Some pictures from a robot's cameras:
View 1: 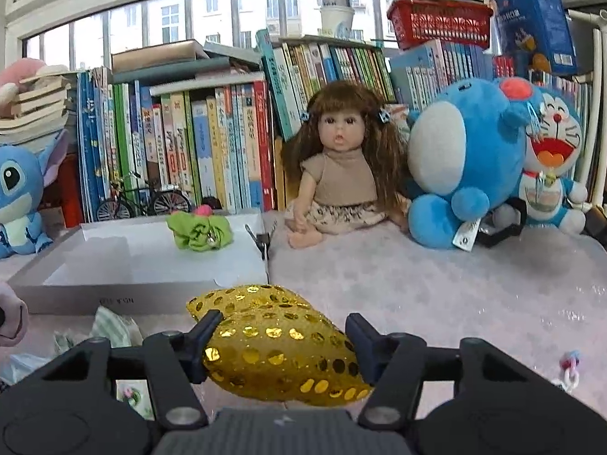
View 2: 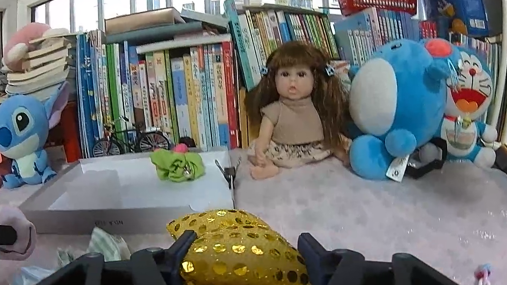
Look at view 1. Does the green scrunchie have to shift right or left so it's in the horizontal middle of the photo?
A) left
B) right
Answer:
B)
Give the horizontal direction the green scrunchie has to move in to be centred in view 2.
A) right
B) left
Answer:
A)
